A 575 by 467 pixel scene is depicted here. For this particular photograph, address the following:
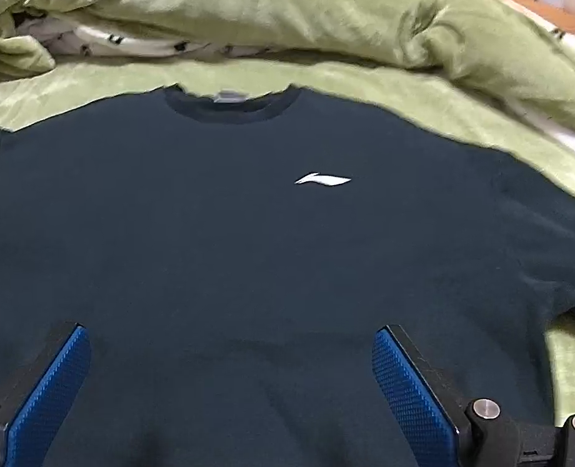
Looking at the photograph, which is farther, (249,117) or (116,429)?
(249,117)

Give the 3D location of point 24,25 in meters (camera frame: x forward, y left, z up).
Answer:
(0.527, 0.484, 0.400)

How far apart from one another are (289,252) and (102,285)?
5.75 inches

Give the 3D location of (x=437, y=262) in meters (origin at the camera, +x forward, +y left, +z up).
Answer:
(0.300, -0.124, -0.024)

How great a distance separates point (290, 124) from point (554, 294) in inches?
12.47

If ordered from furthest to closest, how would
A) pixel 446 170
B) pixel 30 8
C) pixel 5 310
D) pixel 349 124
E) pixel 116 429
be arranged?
pixel 30 8 > pixel 349 124 > pixel 446 170 > pixel 5 310 > pixel 116 429

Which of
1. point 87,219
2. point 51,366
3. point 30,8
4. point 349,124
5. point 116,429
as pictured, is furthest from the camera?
point 30,8

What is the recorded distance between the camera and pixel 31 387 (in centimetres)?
7.1

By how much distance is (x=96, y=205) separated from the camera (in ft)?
1.052

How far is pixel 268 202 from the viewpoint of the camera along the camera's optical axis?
33.8 centimetres

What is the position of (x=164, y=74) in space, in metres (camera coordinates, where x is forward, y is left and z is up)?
(0.520, 0.178, 0.239)

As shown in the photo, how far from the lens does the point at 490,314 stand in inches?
10.35

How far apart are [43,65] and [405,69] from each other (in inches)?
24.91

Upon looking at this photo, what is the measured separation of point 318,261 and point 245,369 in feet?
0.339

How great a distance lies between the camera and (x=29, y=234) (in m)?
0.290

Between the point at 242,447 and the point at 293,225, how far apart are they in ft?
0.592

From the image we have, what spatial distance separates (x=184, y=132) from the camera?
0.406 m

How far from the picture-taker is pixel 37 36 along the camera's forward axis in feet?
1.828

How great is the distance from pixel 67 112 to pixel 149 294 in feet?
1.096

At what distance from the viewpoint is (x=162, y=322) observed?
0.251m

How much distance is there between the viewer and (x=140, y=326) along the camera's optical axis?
0.810 ft

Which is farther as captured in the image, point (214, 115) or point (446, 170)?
point (214, 115)

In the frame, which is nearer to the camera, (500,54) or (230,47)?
(500,54)
